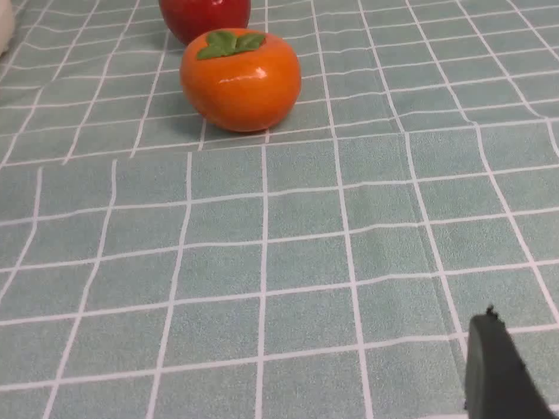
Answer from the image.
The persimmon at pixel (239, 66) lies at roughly 35.4 cm from the camera.
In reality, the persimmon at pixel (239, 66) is 8.2 cm wide.
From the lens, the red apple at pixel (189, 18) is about 46.0 cm away.
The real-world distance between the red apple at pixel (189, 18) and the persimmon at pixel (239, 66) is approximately 14.1 cm.
